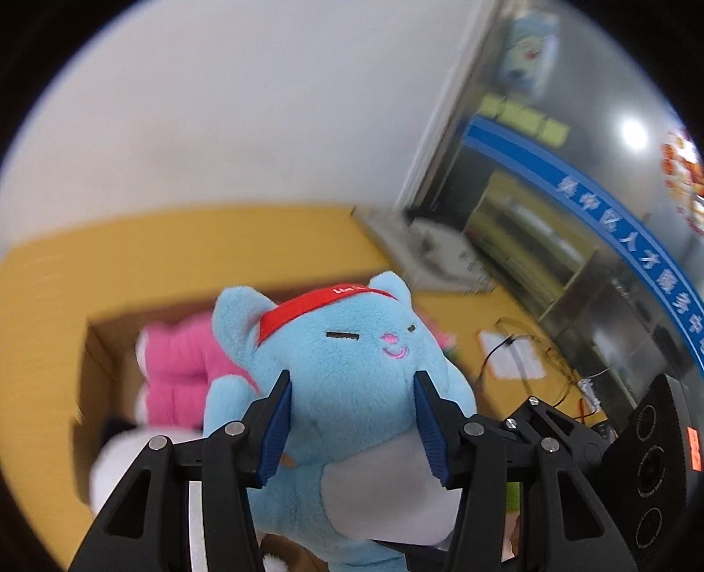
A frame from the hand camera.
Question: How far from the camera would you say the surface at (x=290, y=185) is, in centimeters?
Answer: 67.4

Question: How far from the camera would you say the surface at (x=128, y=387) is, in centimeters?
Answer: 22.8

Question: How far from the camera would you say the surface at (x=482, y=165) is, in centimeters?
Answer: 73.9

